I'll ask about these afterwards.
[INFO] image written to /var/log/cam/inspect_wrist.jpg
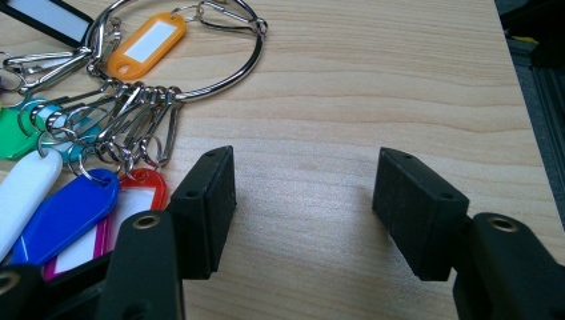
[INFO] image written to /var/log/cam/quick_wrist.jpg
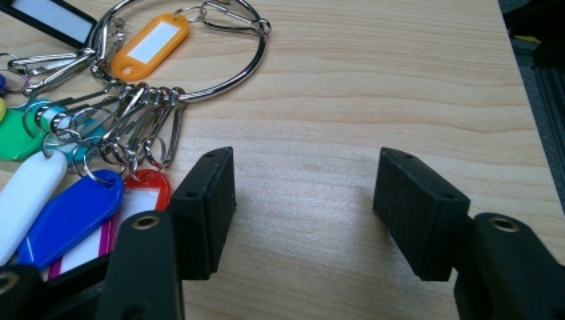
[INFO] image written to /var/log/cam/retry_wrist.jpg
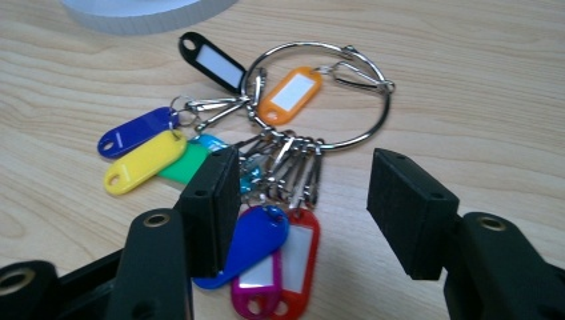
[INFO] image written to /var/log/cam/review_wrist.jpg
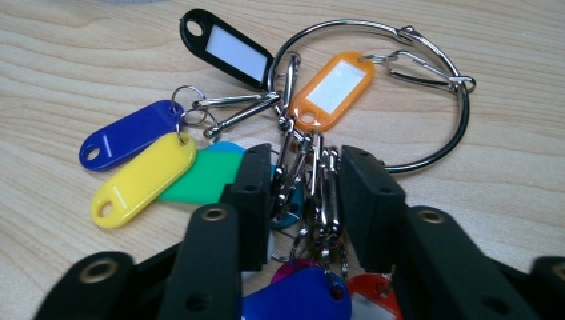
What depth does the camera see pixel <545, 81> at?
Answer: 13.2 cm.
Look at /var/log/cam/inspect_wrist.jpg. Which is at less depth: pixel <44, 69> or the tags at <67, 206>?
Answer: The tags at <67, 206>.
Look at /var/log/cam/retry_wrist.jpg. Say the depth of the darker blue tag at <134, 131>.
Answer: 16.4 cm.
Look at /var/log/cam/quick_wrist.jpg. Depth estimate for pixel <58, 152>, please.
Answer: 10.9 cm.
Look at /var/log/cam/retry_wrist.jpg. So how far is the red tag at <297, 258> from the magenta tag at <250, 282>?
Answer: 2.2 cm.
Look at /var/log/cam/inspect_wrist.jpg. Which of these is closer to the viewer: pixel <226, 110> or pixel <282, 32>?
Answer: Pixel <226, 110>.
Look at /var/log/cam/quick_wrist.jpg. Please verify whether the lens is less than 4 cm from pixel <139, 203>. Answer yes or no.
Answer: No.
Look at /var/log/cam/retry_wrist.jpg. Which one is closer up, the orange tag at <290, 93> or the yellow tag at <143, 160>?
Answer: The yellow tag.
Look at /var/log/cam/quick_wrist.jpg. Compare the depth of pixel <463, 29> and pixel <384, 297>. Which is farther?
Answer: Pixel <463, 29>.
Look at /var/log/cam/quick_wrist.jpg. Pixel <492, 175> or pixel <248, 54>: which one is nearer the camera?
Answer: Pixel <492, 175>.
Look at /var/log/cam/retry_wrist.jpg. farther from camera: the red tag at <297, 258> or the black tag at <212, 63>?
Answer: The black tag.
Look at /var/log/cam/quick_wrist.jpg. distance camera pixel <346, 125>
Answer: 12.7 cm.
